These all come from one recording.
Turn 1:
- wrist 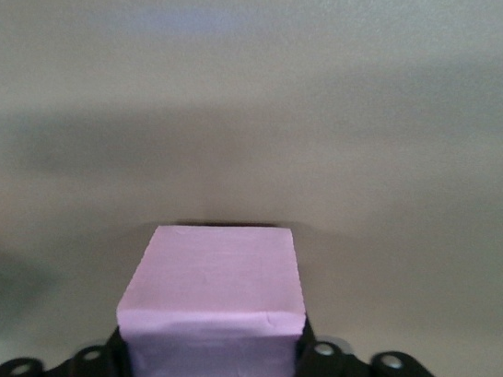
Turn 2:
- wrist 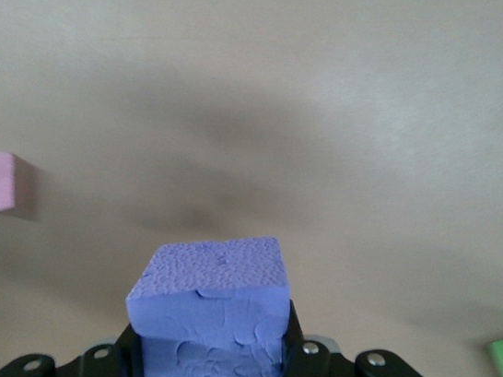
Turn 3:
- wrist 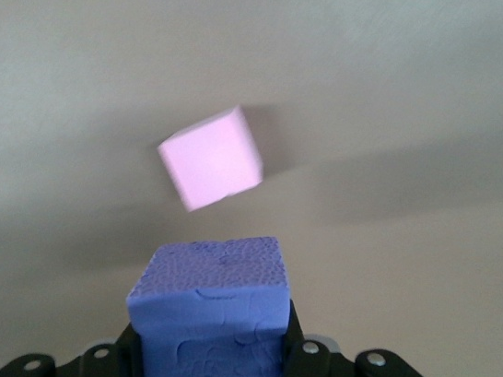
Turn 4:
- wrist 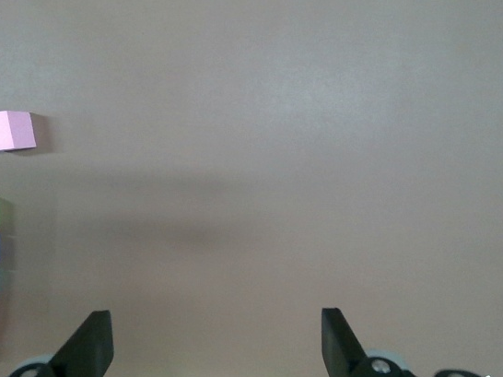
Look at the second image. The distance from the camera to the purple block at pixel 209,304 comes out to 4.8 inches.
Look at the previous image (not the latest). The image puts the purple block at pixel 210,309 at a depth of 4.6 inches.
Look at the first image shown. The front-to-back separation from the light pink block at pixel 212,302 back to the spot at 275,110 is 1.6 inches.
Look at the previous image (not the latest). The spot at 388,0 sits 11.4 inches from the camera.
